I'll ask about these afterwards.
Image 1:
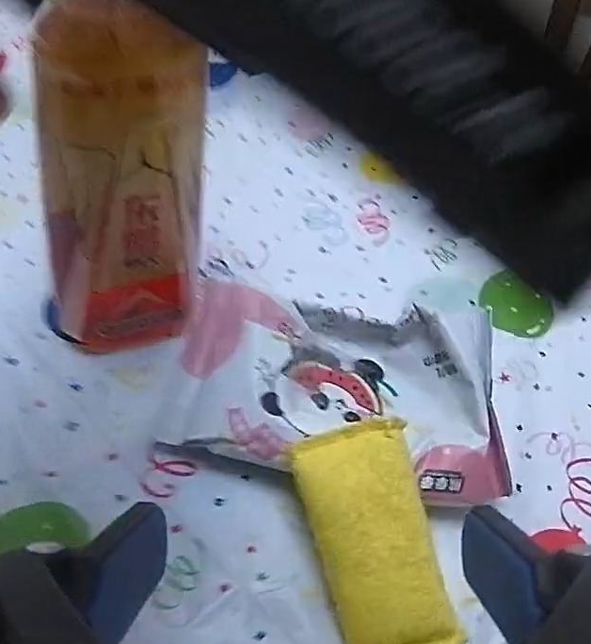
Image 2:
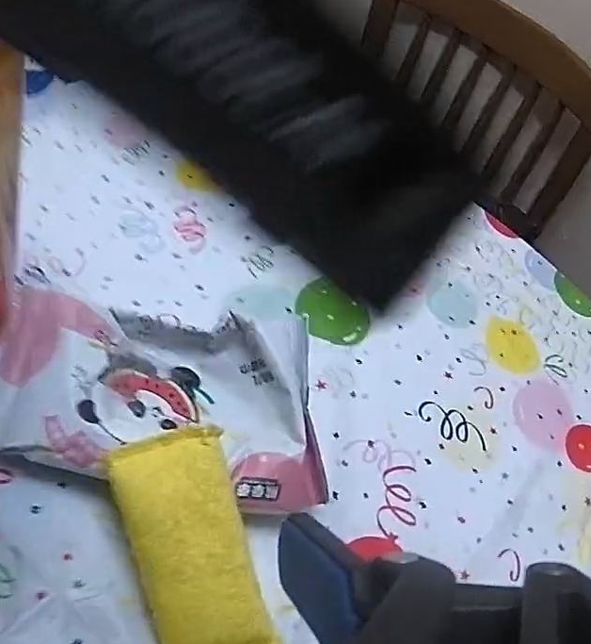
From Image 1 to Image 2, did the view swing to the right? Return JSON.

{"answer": "yes"}

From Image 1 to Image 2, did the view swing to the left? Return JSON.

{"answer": "no"}

